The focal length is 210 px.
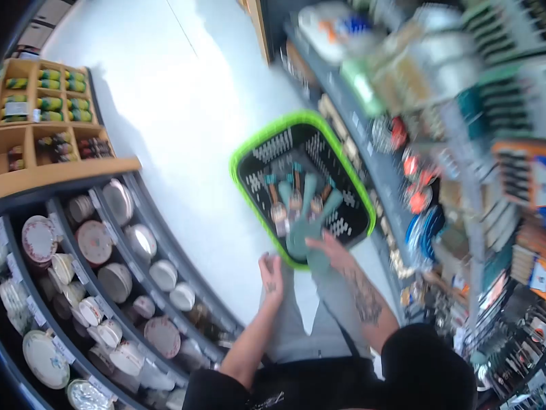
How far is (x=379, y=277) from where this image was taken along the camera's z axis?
3.858 feet

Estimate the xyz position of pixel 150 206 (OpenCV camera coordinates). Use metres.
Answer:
(-0.718, 0.004, 1.082)

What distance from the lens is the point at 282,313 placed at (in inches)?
22.29

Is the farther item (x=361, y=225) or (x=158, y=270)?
(x=158, y=270)

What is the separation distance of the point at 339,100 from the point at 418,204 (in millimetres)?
472

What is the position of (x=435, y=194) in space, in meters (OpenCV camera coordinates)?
(0.593, -0.041, 0.606)

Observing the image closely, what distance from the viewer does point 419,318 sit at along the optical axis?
1.084 metres

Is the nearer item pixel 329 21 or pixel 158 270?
pixel 329 21

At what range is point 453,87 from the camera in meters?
0.251

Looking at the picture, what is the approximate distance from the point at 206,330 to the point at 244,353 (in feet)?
2.837

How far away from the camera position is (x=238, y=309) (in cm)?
125.5

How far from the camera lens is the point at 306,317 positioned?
1074 millimetres

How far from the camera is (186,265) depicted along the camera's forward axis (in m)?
1.152

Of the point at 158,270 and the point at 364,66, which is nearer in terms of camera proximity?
the point at 364,66

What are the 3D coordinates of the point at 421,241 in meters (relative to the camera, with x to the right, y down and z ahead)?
(0.616, 0.151, 0.712)

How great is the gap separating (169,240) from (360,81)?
1231 mm

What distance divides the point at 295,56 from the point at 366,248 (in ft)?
3.522

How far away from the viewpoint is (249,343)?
40.7 cm

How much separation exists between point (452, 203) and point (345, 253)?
470 mm

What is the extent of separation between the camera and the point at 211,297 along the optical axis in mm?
1179

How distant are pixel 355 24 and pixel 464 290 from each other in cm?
109.4
